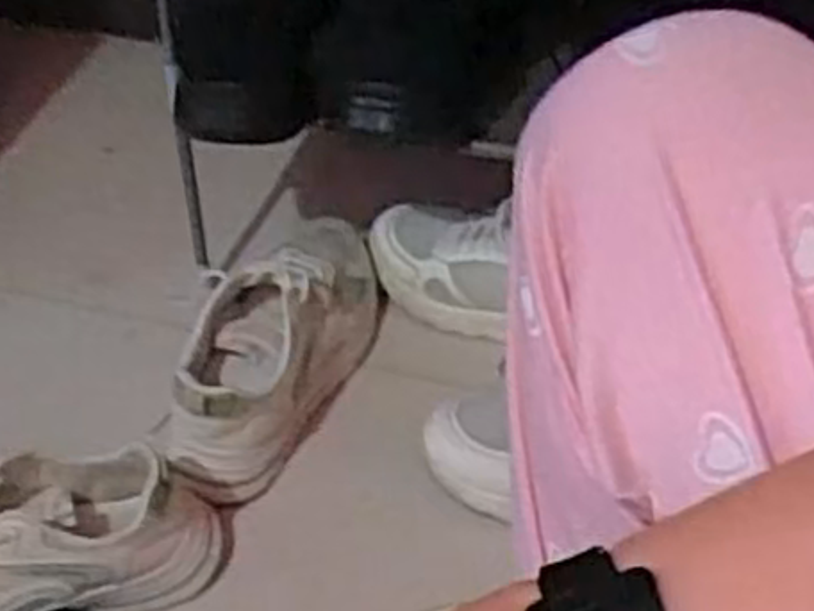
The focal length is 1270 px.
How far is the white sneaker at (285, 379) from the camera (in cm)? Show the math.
Edges: (357, 229), (177, 472)
True span across the line of sight ≈ 21.9 cm
Span in the image = √((357 - 177)² + (472 - 229)²) = 302 px
Distance = focal length × true span / span in the image = 1270 × 21.9 / 302 = 92.1 cm
